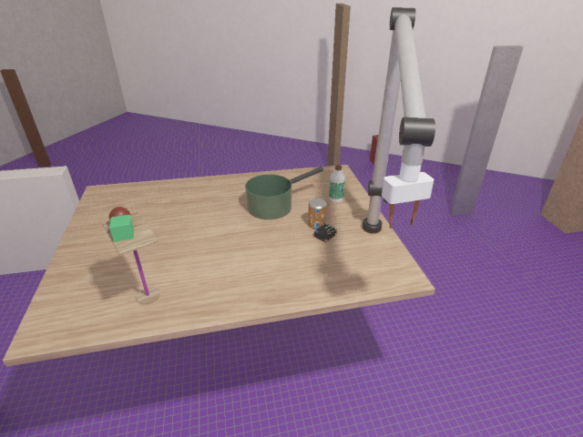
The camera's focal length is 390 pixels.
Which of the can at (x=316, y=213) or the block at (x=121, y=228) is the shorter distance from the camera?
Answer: block
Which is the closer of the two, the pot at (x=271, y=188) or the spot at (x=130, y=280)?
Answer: spot at (x=130, y=280)
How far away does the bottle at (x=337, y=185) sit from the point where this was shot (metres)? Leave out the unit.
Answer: 1.72
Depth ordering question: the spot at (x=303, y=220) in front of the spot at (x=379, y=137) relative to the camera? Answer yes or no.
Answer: no
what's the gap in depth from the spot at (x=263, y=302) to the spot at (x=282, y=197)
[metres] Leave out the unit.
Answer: 0.35
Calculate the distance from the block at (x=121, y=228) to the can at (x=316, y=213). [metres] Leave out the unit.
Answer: 0.73
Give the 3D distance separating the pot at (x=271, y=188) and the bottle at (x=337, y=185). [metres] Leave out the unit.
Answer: 0.31
